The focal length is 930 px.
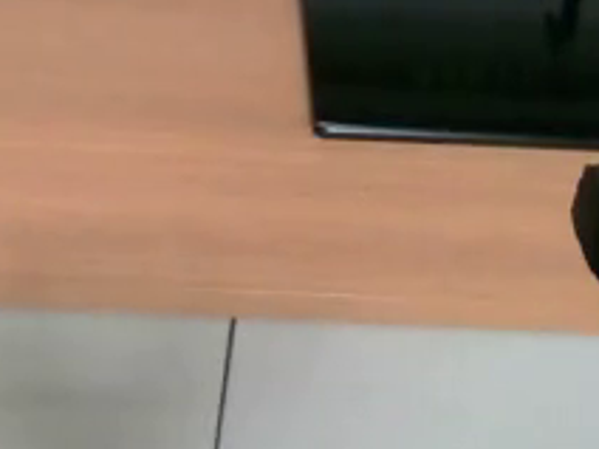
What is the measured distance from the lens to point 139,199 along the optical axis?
1.247 ft

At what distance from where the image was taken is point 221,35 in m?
0.45

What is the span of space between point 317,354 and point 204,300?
62 millimetres

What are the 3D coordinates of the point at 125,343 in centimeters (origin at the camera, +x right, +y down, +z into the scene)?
(-7.7, 5.2, 39.8)

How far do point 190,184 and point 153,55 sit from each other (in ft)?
0.27

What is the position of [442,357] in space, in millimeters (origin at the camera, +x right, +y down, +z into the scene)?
(59, 56, 403)

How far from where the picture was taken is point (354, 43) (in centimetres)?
46.2

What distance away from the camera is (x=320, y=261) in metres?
0.38

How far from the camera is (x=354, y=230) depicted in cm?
39.1

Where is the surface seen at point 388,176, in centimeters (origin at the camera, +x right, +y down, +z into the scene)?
(3.7, -2.1, 41.3)

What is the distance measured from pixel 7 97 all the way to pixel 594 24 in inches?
11.84

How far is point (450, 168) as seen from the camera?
0.42 m

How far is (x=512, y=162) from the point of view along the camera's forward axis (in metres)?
0.43

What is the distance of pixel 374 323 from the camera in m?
0.38

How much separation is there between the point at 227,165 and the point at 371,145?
68 millimetres

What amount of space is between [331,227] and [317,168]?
0.03 metres

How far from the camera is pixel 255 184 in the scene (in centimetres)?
39.7

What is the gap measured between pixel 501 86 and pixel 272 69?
0.363 feet
